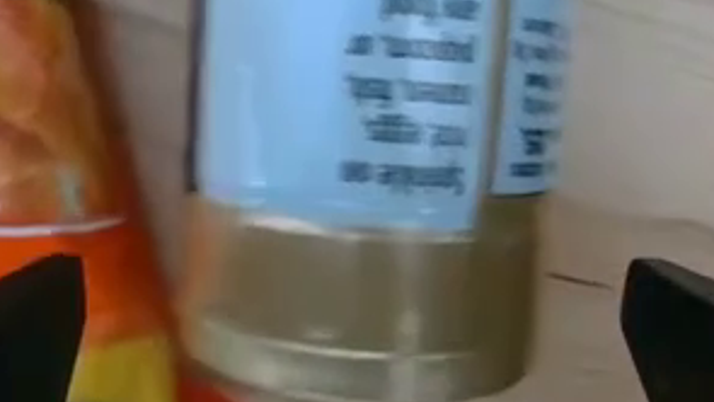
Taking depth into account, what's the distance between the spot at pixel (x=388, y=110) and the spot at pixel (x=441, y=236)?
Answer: 1.8 cm
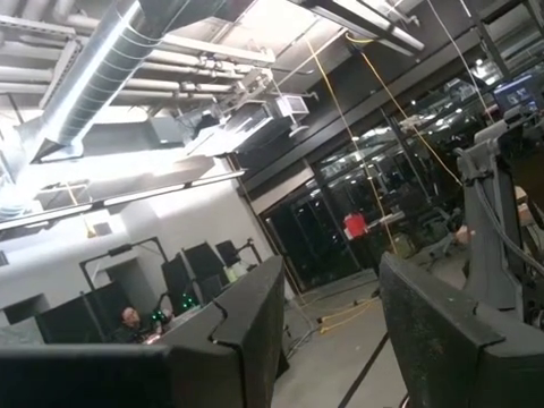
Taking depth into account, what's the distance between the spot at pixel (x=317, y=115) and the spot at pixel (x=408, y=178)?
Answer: 152.5 cm
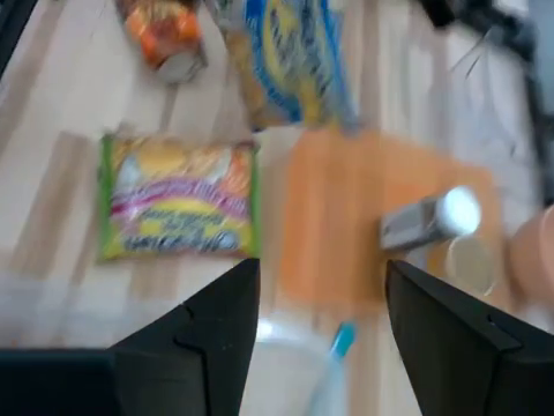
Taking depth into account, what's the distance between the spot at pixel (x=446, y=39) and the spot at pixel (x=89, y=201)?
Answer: 60.1 cm
